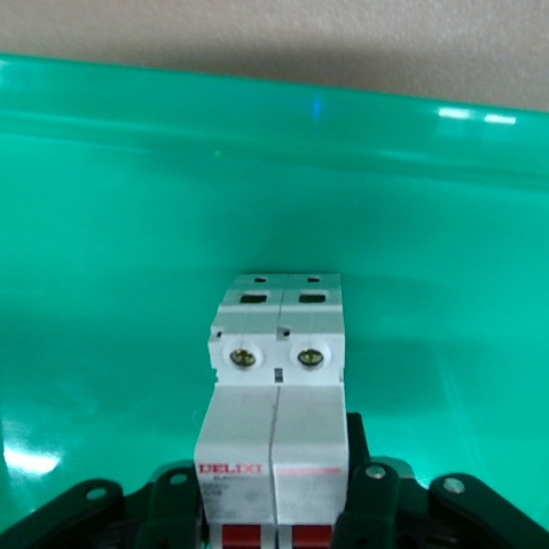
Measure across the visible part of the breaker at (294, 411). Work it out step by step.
Real size ≈ 3.6 cm
Edge pixels: (208, 411), (344, 411)
Size in the image = 344 - 208 = 136 px
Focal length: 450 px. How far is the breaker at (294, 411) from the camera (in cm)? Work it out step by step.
Depth = focal length * real size / size in the image = 450 * 3.6 / 136 = 11.9 cm
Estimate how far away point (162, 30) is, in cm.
12.6
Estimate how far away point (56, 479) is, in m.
0.210
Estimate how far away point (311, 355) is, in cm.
12.5
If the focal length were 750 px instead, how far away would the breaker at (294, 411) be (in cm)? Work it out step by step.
Depth = focal length * real size / size in the image = 750 * 3.6 / 136 = 19.9 cm
